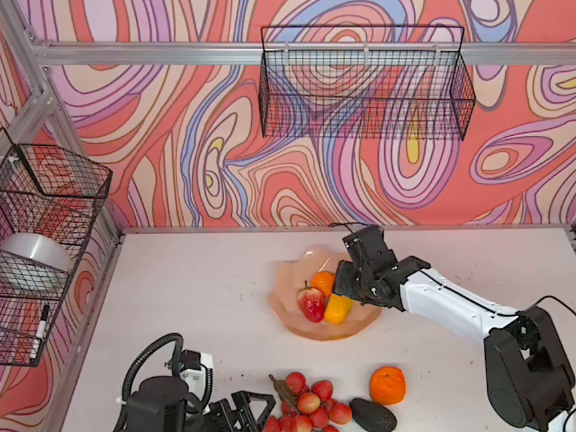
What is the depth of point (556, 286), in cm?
112.6
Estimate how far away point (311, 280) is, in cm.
108.6
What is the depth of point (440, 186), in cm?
120.1
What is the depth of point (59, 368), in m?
1.028
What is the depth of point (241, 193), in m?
1.202
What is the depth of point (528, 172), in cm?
117.3
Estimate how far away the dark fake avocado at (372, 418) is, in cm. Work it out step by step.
Physical size ≈ 8.7 cm
Edges: (349, 408), (396, 427)
Size in the image = √((396 - 349)² + (427 - 408)²) = 51 px
Focal length ≈ 490 px
Distance from the camera = focal length · physical size / size in the image = 490 · 8.7 / 51 = 83.6 cm
